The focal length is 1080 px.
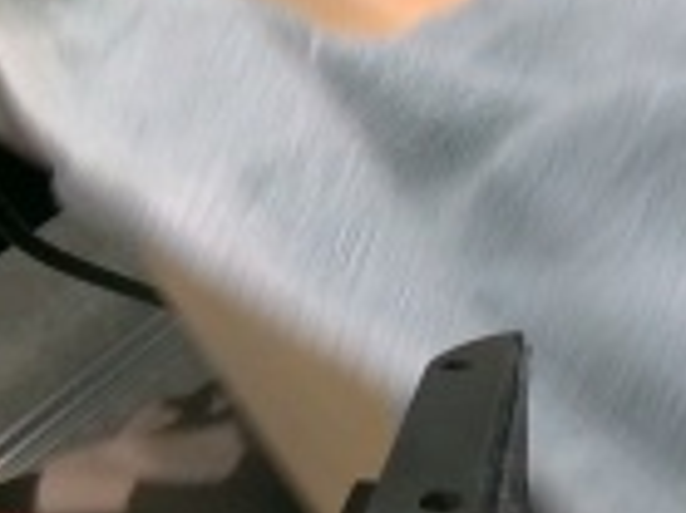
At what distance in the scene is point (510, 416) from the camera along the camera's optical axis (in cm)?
8.9

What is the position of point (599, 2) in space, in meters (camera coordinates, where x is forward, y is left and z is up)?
(0.320, -0.077, 0.076)

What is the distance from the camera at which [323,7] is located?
412mm

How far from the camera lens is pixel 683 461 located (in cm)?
18.8

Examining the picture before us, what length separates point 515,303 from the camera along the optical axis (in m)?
0.226

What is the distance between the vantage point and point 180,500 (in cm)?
36.6

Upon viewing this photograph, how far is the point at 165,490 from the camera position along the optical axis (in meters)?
0.374

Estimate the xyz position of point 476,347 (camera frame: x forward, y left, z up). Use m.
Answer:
(0.105, -0.013, -0.009)

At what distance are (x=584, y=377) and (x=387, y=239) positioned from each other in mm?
51

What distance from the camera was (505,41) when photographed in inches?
12.96

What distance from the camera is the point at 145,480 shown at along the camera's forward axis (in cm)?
38.5

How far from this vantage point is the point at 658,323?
0.208 m

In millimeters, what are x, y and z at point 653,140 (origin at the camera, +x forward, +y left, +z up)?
(233, -69, 26)
